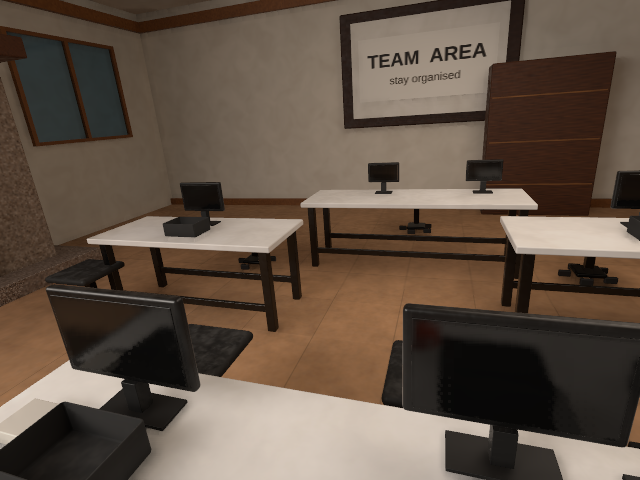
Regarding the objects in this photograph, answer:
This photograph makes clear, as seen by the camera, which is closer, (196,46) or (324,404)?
(324,404)

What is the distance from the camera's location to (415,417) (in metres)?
1.07

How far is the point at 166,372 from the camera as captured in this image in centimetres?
105.3

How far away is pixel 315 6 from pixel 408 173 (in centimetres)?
306.9

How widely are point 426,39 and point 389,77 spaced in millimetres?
716

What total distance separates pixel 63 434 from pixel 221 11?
22.687 feet

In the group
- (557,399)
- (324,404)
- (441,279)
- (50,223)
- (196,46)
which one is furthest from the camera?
(196,46)

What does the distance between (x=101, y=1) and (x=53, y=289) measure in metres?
6.96

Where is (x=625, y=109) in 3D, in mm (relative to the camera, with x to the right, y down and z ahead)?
(4258, -1819, 5122)

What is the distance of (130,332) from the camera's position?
1.04 meters

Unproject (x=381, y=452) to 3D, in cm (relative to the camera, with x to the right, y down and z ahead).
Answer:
(16.2, 56.0, 96.9)

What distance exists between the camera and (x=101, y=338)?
3.580ft

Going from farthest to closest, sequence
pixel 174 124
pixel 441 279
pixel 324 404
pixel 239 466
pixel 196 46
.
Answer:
pixel 174 124
pixel 196 46
pixel 441 279
pixel 324 404
pixel 239 466

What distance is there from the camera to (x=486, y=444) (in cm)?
95.7

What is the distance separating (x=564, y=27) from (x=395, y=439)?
20.231 ft

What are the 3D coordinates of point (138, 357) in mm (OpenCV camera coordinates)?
(-528, 342, 1069)

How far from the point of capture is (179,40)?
265.19 inches

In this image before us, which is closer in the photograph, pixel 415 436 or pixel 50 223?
pixel 415 436

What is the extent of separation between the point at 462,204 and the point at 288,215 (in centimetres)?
351.1

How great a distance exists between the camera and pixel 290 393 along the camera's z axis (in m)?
1.20

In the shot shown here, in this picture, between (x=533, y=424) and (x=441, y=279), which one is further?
(x=441, y=279)

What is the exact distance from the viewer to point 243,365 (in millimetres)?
2531

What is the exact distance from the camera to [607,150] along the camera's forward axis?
5.34 meters
